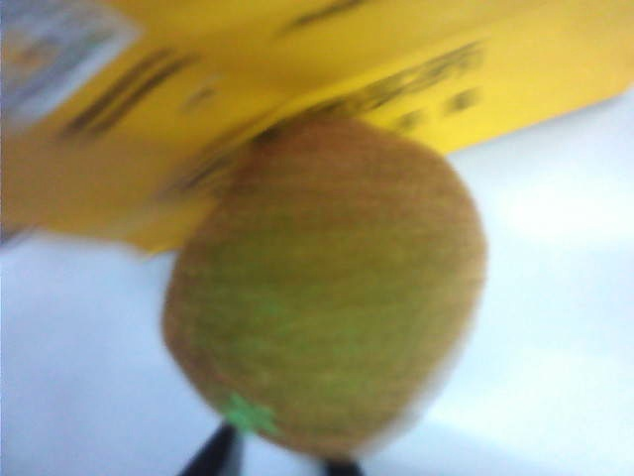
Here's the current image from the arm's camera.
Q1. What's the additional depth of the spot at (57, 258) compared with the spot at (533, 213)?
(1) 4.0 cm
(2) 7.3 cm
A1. 1

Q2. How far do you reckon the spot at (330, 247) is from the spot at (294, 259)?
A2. 0.6 cm

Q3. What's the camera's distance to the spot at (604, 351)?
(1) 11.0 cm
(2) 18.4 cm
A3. 1

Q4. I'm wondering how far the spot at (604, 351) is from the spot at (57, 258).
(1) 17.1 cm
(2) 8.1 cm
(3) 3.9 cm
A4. 1

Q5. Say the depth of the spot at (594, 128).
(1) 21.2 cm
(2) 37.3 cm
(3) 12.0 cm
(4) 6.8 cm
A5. 3

